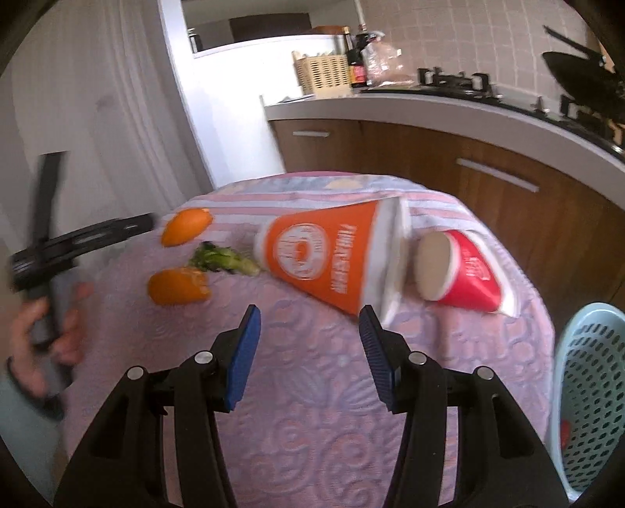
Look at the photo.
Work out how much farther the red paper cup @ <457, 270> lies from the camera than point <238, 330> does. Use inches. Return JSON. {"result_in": 1.5}
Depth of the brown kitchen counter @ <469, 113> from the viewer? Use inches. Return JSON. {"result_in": 10.0}
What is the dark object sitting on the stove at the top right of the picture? A black wok
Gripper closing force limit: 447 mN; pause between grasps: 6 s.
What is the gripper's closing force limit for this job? 447 mN
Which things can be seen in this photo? Two paper cups, two orange pieces of produce, a green vegetable piece, a patterned cloth, a perforated basket, a wok, a stove, a wicker basket, a hand with a black device and black gripper jaws.
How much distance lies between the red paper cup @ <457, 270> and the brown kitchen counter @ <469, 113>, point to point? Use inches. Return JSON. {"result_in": 11.1}
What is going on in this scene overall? A black gripper points toward a table covered with a patterned pink and purple cloth, where paper cups and some vegetable-like items are lying. A hand holding a black device reaches in from one side. A kitchen counter with a stove stands in the background.
